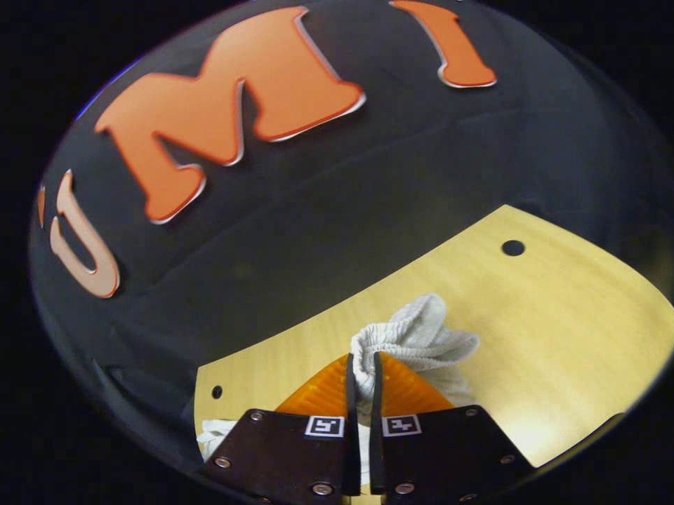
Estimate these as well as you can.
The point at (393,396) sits 7.8 cm from the camera.
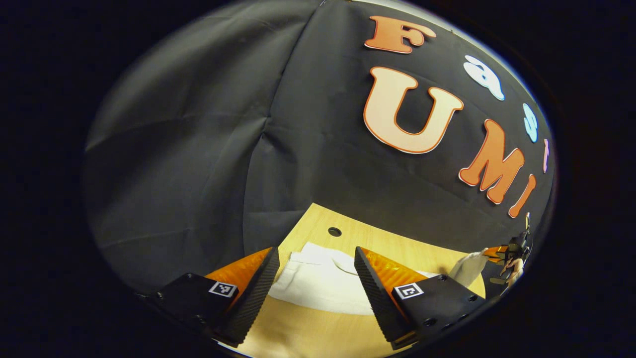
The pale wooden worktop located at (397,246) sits 56.3 cm from the camera.
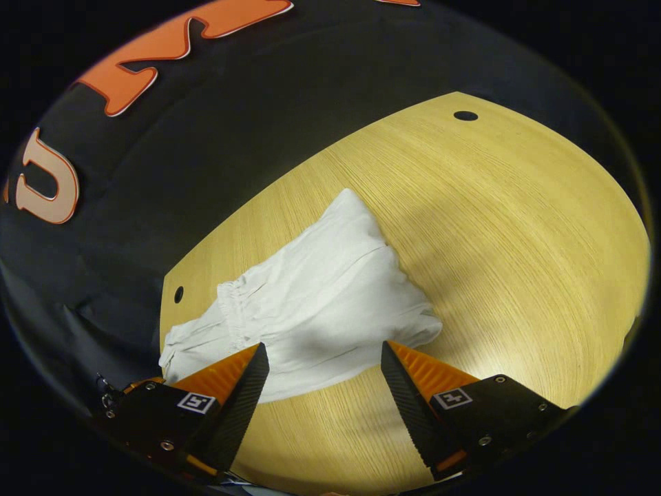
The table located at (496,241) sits 20.6 cm from the camera.
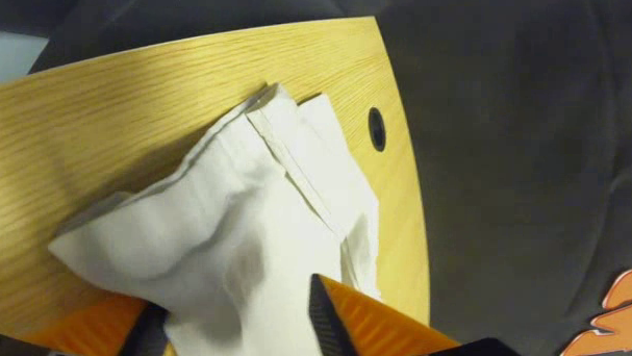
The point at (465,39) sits 34.6 cm from the camera.
